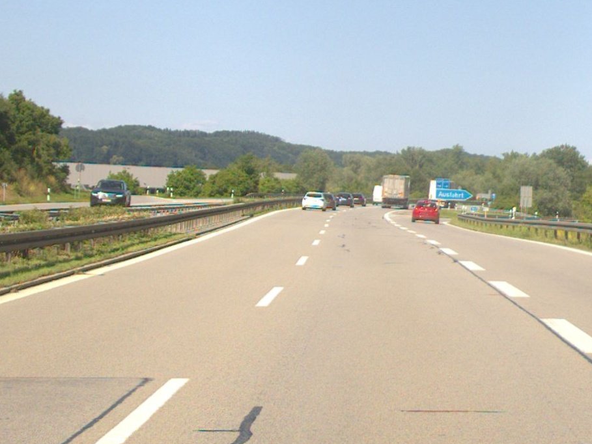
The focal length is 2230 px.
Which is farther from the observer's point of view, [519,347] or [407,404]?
[519,347]

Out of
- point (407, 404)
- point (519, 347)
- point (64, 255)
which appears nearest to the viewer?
point (407, 404)

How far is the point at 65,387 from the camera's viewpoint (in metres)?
17.3

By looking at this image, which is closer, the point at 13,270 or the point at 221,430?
the point at 221,430

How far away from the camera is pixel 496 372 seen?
19.0m

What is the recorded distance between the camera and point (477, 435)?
14048 mm

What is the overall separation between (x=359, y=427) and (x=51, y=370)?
507 centimetres

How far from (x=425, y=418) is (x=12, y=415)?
9.18 ft

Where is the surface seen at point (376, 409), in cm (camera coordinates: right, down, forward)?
(56, 131, 1570)

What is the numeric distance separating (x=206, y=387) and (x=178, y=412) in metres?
2.05

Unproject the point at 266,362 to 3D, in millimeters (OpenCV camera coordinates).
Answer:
(-259, 1247, 19984)

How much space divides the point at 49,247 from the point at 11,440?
28.9 meters

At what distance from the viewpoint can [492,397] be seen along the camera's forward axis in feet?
54.7

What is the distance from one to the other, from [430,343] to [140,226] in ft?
102

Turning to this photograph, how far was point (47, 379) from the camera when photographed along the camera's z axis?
59.5 ft

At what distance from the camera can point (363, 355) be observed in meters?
21.1

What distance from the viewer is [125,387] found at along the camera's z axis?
684 inches

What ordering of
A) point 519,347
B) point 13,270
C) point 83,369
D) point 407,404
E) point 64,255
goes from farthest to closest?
point 64,255 → point 13,270 → point 519,347 → point 83,369 → point 407,404

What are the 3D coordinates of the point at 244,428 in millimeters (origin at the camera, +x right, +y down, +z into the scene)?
(-332, 1329, 14468)

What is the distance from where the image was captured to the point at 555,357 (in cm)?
2059

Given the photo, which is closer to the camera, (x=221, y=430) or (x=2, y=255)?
(x=221, y=430)

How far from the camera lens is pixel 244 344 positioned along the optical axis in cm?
2213

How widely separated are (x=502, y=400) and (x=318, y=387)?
5.73 feet
